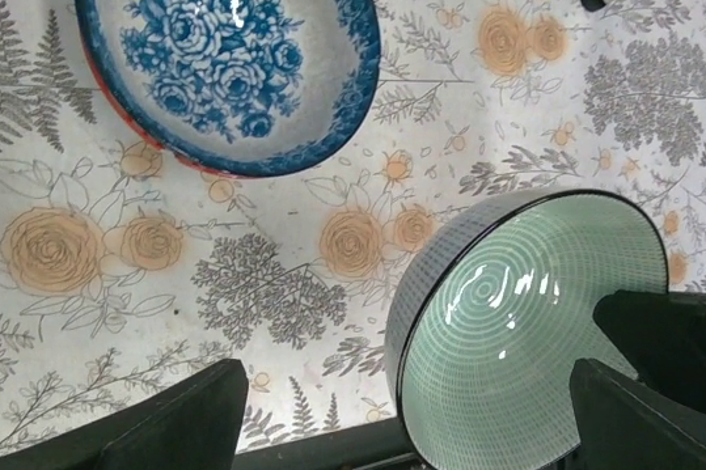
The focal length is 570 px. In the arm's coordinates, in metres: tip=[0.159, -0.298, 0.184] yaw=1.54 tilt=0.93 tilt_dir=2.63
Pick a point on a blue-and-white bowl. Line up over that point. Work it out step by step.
Blue-and-white bowl: at (237, 53)
Spot straight below the gripper: (240, 302)
Error right in the picture ≈ -0.006 m
Error up in the picture ≈ 0.121 m
Picture right, in the arm's axes = (cos(yaw), sin(yaw)) = (cos(1.54), sin(1.54)) = (0.031, 1.000)
Picture up, in the arm's axes = (-sin(yaw), cos(yaw)) = (-1.000, 0.031)
Move = error right × picture right + error up × picture up = -0.006 × (0.031, 1.000) + 0.121 × (-1.000, 0.031) = (-0.121, -0.002) m
Goal = tip + move = (0.159, -0.298) + (-0.121, -0.002) = (0.038, -0.300) m
Distance to move = √((-0.121)² + (-0.002)²) = 0.121 m
Already lined up (within 0.02 m)? 0.121 ≥ 0.02, so no
